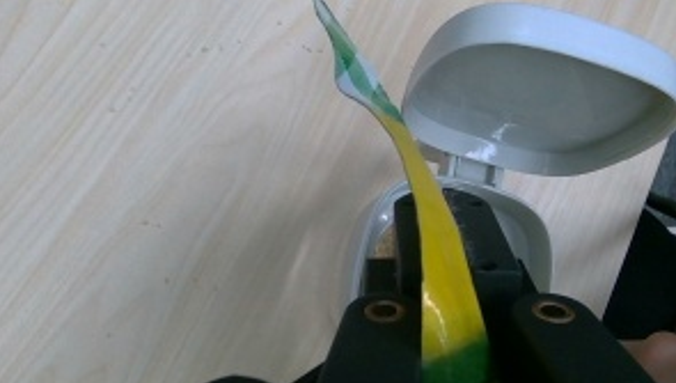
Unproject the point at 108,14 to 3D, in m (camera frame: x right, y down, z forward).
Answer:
(-0.125, -0.097, 0.291)

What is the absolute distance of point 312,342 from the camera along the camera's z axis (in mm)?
266

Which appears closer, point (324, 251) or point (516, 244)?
point (516, 244)

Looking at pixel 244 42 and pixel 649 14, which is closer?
pixel 244 42

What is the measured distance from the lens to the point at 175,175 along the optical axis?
277 mm

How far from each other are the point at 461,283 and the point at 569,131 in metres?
0.107

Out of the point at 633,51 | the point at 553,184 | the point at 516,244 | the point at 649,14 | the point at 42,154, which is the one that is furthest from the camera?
the point at 649,14

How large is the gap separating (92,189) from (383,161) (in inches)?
6.09

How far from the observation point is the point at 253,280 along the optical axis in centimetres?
27.0

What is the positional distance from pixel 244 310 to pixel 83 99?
0.141 metres

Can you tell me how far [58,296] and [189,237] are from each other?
67mm

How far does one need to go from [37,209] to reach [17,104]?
57mm

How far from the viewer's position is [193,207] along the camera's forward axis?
0.275 metres

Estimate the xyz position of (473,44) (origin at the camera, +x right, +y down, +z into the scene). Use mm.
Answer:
(33, -35, 118)

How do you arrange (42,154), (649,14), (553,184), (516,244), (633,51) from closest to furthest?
(633,51) → (516,244) → (42,154) → (553,184) → (649,14)

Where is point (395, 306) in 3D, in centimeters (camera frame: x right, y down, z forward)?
(0.9, 1.8, 7.5)

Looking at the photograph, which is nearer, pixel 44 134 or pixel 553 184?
pixel 44 134

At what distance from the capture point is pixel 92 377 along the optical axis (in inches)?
10.05

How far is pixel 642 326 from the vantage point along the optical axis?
0.365 metres

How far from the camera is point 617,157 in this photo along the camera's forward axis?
0.508 ft

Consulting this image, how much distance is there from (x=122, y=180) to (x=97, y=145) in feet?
0.075

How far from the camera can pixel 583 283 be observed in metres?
0.287

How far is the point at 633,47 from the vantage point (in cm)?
11.2
